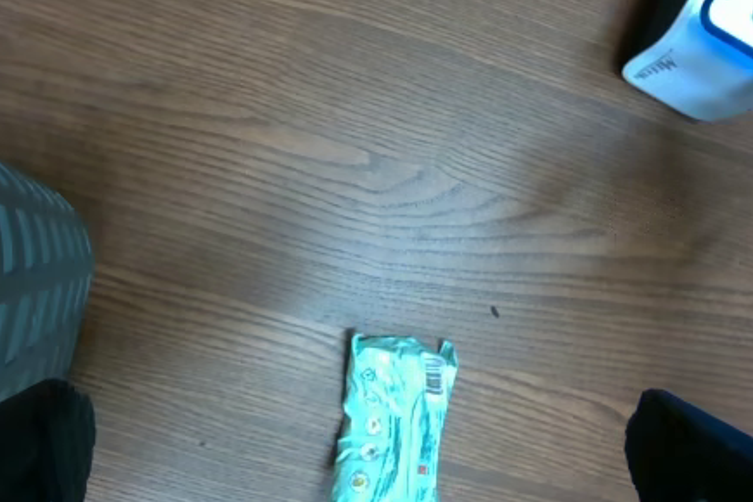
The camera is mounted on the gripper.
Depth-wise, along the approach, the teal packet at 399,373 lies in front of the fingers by 21.7 centimeters.
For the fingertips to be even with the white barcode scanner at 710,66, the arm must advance 30.5 centimeters.
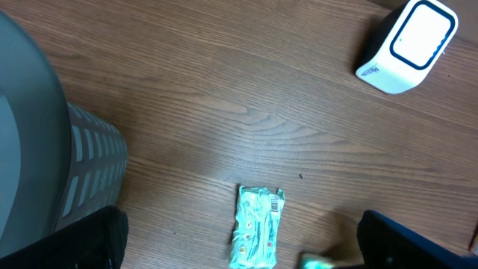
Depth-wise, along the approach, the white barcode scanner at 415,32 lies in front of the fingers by 31.8 centimeters.
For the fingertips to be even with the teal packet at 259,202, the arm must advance 21.7 centimeters.
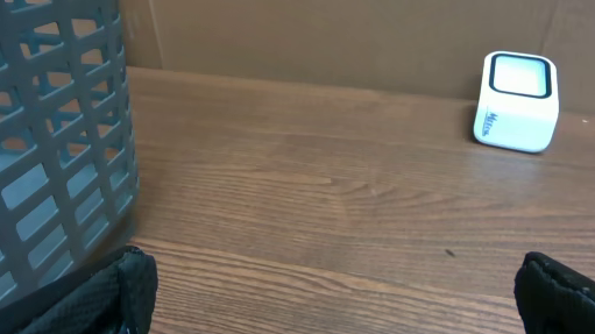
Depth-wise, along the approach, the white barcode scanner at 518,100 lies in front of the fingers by 34.7 centimeters.
